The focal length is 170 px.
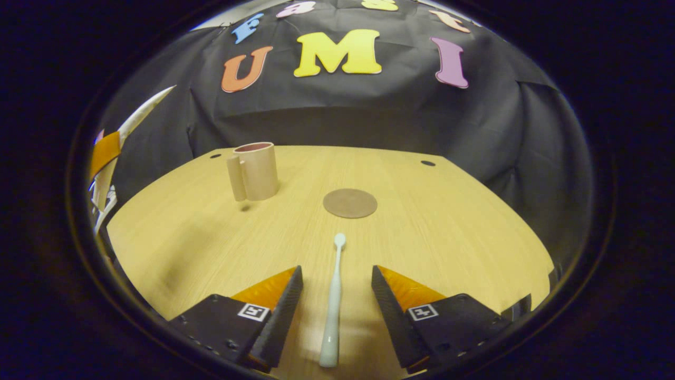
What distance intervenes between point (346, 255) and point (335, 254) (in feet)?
0.041

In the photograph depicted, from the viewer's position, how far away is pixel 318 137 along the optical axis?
65.7 centimetres

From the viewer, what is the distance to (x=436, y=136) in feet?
1.784

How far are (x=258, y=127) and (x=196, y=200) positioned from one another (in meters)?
0.548

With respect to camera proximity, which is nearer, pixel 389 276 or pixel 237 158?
pixel 389 276

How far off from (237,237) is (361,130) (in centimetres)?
59.3

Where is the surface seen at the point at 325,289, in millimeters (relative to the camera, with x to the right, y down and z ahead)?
(-13, 102, 138)

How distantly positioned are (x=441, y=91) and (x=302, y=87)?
0.546 meters

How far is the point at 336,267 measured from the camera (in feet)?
0.512

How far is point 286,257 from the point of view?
0.560ft

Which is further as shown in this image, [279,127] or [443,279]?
[279,127]

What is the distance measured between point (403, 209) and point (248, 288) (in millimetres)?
245

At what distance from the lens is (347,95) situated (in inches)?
21.24

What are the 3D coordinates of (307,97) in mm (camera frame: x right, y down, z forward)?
(-125, -444, 566)

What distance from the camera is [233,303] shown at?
64 mm

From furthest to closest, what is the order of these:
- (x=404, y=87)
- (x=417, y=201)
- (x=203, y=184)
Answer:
(x=404, y=87), (x=203, y=184), (x=417, y=201)

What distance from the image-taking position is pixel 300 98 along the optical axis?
57.2 cm

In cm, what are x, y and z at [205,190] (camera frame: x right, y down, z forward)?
(-31.4, -1.3, 30.8)

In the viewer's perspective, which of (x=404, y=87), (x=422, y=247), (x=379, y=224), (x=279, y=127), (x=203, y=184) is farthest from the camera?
(x=279, y=127)

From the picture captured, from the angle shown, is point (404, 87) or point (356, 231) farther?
point (404, 87)

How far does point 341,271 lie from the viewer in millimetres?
159

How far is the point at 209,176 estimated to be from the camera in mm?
389

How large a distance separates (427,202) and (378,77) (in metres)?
0.547
